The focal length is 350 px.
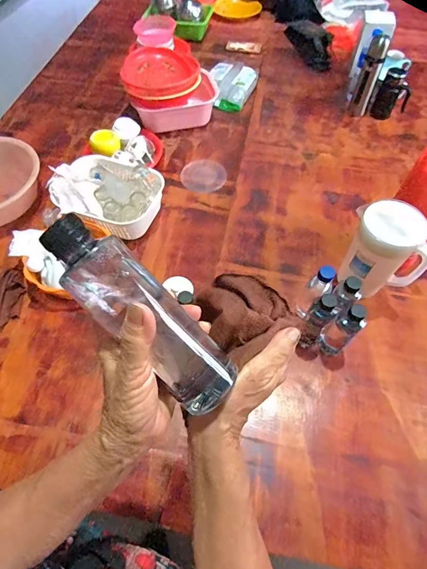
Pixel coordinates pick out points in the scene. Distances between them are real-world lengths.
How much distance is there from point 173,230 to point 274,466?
656 millimetres

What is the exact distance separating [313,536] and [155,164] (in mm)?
1054

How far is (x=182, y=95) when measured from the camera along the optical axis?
1.179 metres

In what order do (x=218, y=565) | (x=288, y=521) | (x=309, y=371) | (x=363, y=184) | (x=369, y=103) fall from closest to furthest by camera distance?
(x=218, y=565) → (x=288, y=521) → (x=309, y=371) → (x=363, y=184) → (x=369, y=103)

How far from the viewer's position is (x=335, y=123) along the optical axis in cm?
126.2

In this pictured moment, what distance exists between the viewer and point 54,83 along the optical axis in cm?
141.1

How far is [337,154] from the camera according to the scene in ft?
3.841

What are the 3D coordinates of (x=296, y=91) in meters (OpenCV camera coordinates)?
(0.321, -0.752, 1.369)

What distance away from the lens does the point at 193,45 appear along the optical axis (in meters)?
1.635

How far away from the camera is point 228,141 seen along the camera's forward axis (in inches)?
47.80

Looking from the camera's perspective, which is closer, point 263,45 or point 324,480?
point 324,480

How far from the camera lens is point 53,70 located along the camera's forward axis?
1.473 metres

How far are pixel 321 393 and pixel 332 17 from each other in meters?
1.672

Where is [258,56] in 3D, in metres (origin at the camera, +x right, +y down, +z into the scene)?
(0.193, -0.991, 1.527)

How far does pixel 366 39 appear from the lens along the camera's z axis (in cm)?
123.1

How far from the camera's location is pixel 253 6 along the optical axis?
68.29 inches

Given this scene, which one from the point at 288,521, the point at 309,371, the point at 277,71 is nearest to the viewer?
the point at 288,521

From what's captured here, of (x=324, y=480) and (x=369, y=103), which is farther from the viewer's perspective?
(x=369, y=103)

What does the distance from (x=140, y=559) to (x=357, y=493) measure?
1.434 feet

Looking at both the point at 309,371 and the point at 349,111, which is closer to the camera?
the point at 309,371

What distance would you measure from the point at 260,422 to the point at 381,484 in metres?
0.241

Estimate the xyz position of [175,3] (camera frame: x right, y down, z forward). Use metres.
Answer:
(-0.166, -1.218, 1.524)

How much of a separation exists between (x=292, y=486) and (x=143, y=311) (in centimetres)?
58.8
